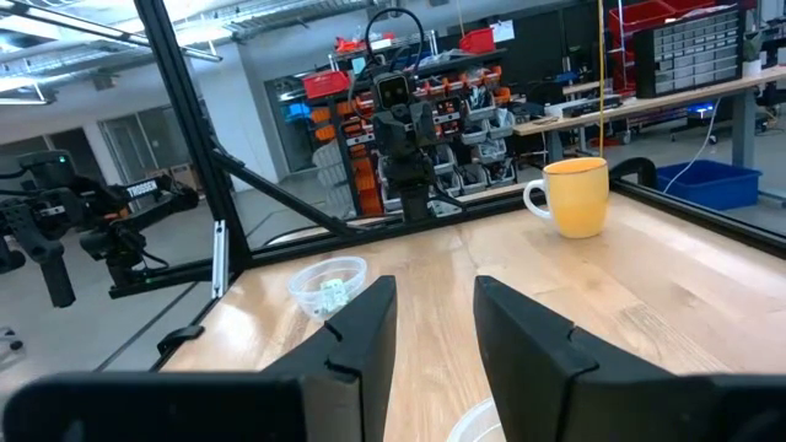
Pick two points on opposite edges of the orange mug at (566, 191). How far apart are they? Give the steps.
True size ~ 11.1 cm
Edge pixels: (566, 161), (566, 236)
Apparent size = 236 - 161 = 75 px
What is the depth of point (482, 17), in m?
3.862
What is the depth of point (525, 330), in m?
0.073
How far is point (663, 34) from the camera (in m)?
2.077
